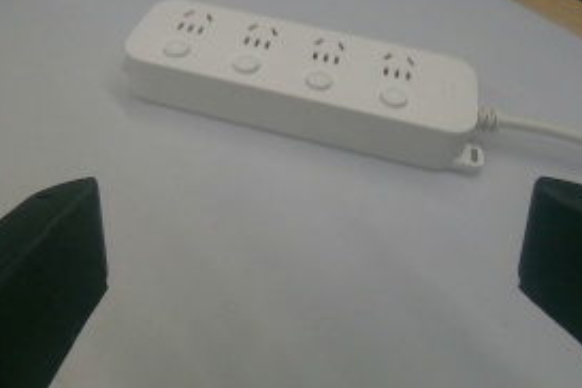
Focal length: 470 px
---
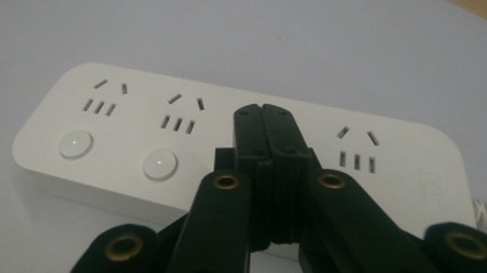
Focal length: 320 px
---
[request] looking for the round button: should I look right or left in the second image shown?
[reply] left
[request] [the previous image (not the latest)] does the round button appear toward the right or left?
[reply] right
